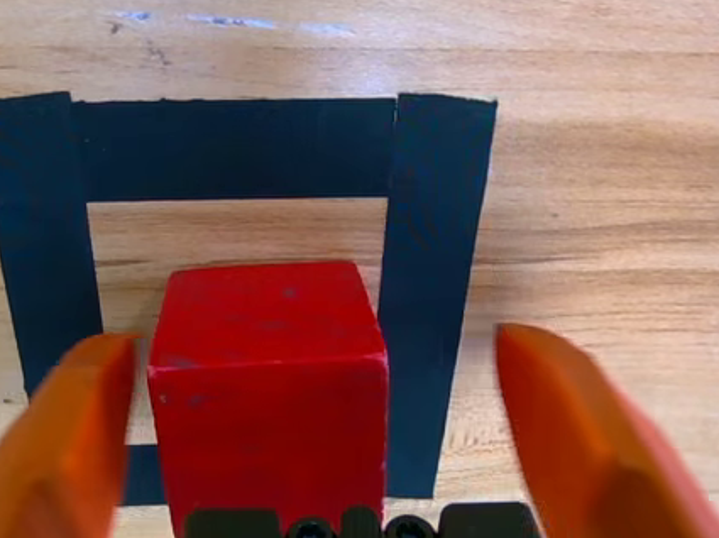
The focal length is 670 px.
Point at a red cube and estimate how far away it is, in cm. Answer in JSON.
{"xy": [266, 366], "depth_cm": 10.7}
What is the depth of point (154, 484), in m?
0.17
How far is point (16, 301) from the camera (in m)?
0.15
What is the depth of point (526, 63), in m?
0.13
